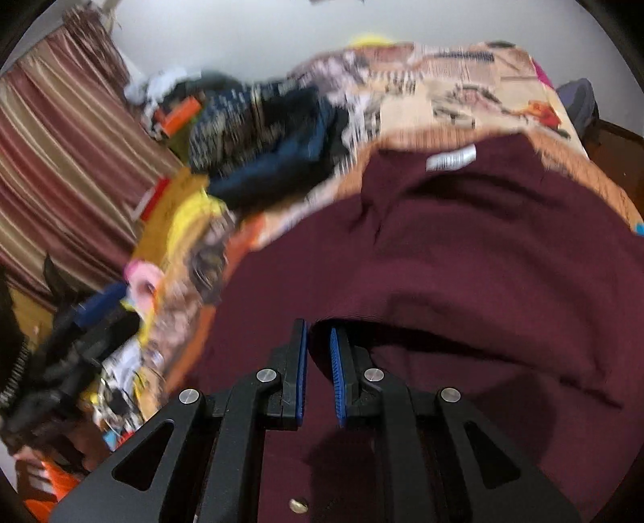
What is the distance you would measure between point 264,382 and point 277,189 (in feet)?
1.23

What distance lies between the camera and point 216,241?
48.0 cm

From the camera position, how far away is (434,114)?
254mm

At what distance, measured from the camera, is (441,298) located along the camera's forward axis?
4.18 inches

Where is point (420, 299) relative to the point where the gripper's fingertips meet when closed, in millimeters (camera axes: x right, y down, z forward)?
(48, -21, -21)

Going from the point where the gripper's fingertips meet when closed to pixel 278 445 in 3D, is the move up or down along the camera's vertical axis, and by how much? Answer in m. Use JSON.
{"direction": "down", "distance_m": 0.097}

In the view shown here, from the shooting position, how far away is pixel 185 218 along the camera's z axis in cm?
49.7

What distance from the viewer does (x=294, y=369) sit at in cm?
8.3

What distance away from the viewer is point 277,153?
324 millimetres

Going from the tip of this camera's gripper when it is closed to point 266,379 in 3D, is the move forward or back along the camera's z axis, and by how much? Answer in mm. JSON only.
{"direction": "back", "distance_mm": 53}

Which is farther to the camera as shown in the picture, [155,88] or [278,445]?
[155,88]

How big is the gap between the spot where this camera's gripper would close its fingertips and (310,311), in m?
0.08

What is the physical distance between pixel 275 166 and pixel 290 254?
14.3 cm

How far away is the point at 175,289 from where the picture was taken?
42.7cm

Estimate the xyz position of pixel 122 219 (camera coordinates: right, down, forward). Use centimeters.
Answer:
(-129.2, -31.5, 127.8)

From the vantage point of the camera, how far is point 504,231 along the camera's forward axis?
0.354 ft

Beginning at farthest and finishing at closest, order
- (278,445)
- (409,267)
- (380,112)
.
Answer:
1. (380,112)
2. (278,445)
3. (409,267)

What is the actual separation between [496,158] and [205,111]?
473 mm

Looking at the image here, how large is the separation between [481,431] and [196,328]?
438 millimetres

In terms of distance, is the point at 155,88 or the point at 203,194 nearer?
the point at 203,194

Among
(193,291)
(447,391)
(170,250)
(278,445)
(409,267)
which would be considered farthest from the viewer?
(170,250)

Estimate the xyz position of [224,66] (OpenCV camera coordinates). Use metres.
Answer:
(-0.597, -1.323, 1.171)

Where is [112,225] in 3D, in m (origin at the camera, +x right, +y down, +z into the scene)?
(-1.289, -0.261, 1.181)

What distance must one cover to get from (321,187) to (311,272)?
16.3cm

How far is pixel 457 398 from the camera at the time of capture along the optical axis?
0.06m

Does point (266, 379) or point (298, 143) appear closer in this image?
point (266, 379)

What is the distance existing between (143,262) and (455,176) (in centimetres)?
75.9
